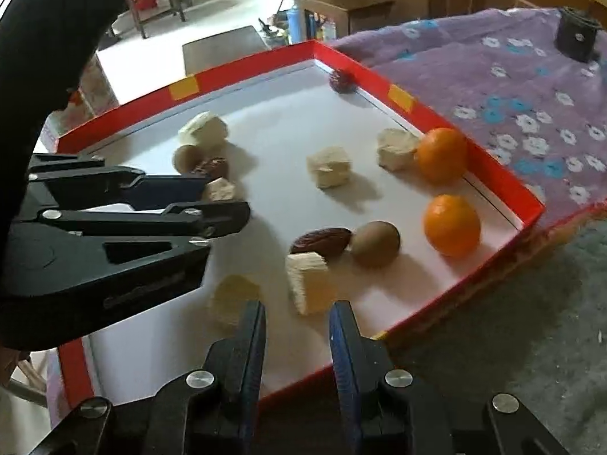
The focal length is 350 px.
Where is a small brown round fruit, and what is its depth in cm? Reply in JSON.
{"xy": [378, 240], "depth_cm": 17.0}
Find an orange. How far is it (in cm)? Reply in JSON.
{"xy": [451, 220], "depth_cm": 16.5}
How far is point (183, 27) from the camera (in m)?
2.479
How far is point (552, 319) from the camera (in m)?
0.148
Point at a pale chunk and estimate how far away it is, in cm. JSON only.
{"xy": [311, 282], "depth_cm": 15.1}
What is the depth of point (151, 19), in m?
2.757
